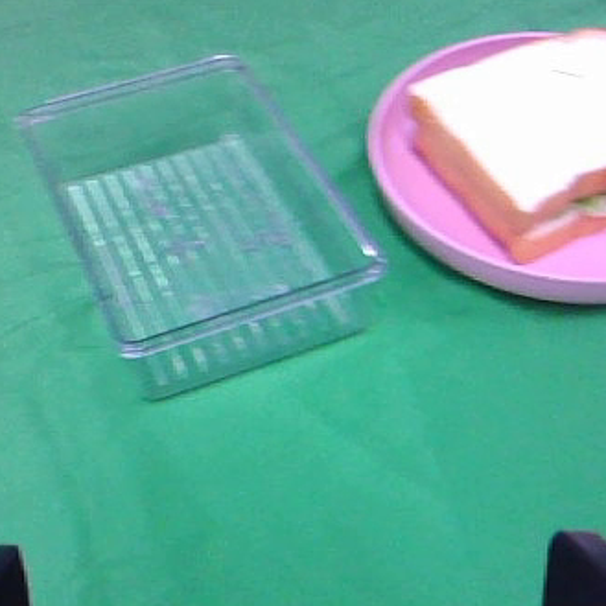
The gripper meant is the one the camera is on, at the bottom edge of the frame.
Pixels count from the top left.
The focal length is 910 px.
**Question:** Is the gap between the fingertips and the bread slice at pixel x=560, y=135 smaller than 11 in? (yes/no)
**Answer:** no

